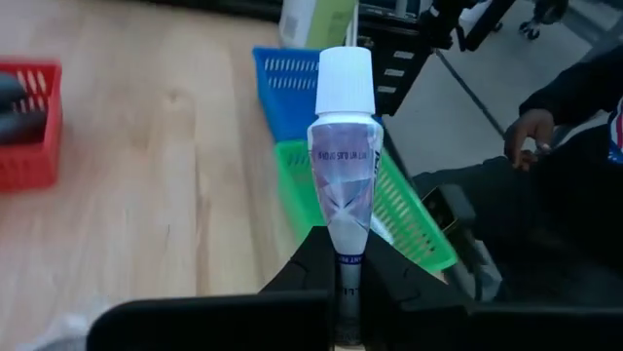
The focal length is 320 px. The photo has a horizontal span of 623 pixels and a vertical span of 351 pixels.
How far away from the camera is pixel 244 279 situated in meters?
0.26

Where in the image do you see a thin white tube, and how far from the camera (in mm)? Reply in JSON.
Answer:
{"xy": [345, 167], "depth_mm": 87}

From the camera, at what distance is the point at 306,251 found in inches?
3.18

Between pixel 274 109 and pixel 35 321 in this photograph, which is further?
pixel 274 109

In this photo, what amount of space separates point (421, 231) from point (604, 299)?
1.878 ft

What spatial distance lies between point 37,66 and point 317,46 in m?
0.35

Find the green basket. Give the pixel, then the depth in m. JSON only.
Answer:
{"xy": [404, 211], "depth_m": 0.292}

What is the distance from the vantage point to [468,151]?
1.99m

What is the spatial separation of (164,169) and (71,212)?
0.272 feet

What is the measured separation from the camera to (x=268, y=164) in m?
0.35

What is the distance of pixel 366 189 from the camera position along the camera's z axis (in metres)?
0.09

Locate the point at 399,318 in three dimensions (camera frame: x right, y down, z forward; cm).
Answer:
(1.6, 2.6, 5.8)

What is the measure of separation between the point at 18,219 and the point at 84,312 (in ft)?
0.32

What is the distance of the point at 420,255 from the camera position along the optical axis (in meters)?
0.28

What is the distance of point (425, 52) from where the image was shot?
26.94 inches

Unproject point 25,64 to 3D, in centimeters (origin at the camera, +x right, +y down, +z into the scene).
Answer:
(-25.2, -9.9, 27.3)

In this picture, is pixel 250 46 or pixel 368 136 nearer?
pixel 368 136

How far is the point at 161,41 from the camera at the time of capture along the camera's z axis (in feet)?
1.44

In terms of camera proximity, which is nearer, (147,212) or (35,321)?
(35,321)
